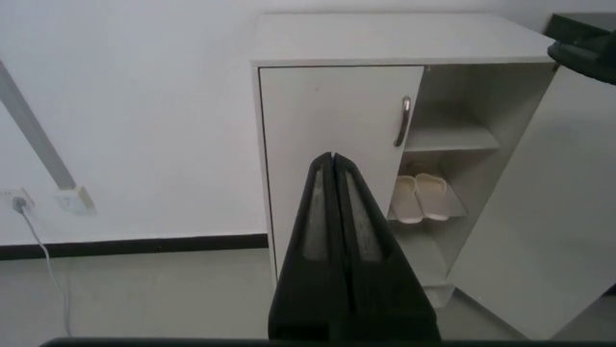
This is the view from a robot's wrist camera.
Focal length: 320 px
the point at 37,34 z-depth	590 mm.
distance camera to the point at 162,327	851 mm.
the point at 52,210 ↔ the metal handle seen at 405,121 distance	967 mm.
